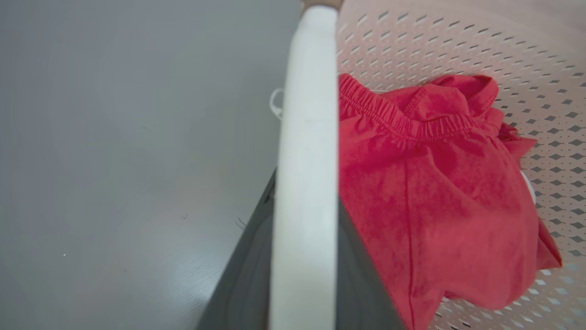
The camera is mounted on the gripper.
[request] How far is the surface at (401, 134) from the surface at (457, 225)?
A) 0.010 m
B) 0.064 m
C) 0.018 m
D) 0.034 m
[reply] B)
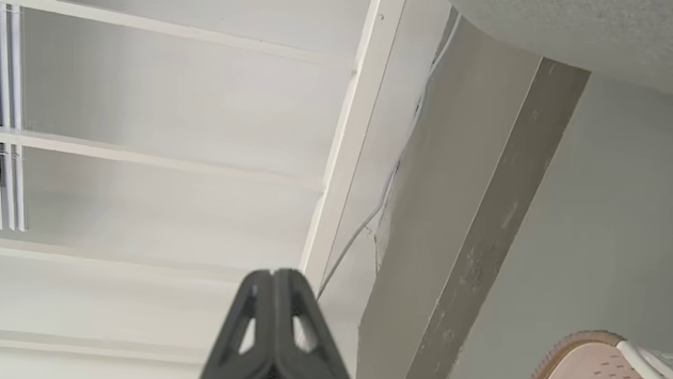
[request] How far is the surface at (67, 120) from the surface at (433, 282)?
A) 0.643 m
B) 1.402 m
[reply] A)
